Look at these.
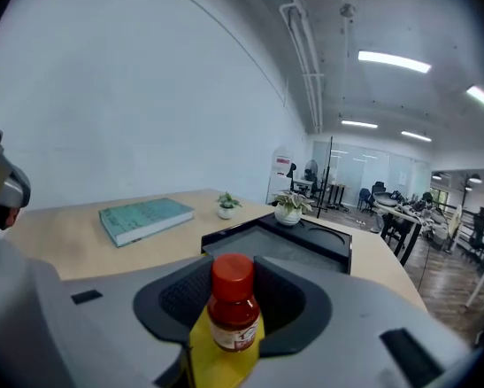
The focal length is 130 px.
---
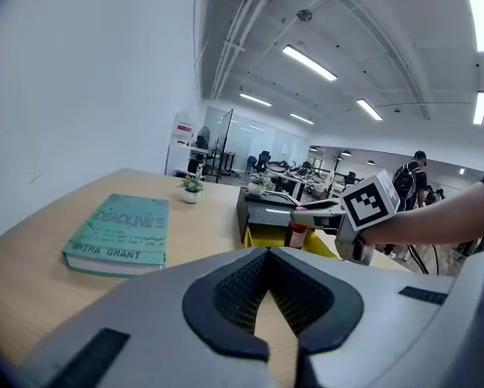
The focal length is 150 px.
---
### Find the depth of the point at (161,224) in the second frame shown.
32.0 cm.

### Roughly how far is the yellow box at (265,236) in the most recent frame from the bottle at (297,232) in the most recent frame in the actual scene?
10.6 cm.

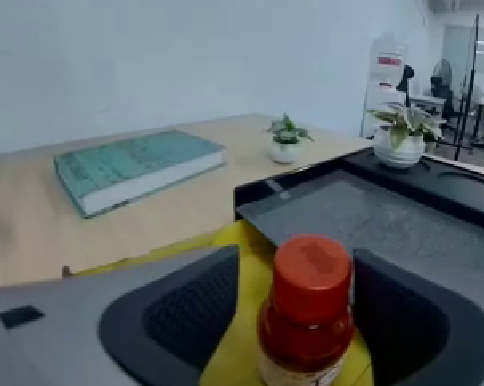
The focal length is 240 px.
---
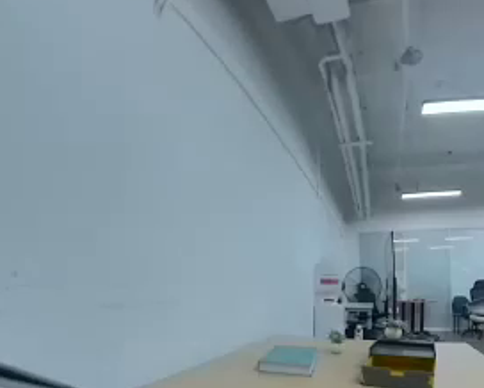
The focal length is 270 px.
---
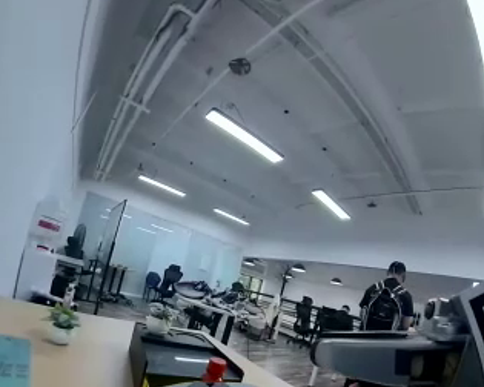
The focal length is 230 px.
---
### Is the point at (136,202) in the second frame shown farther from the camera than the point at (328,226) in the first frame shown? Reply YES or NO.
NO.

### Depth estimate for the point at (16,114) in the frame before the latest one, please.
49.8 cm.

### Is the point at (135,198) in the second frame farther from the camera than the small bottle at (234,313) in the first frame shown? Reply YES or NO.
YES.

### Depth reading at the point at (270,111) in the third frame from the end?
103.9 cm.

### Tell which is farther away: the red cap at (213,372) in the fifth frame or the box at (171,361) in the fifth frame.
The box.

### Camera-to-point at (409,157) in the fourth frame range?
523.0 cm.

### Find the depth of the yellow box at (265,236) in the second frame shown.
39.7 cm.

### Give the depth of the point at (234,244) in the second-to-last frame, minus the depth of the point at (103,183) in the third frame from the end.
92.4 cm.

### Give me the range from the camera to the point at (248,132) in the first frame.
133.7 cm.

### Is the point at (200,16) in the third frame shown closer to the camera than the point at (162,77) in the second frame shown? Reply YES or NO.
YES.

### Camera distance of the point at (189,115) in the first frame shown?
72.2 cm.

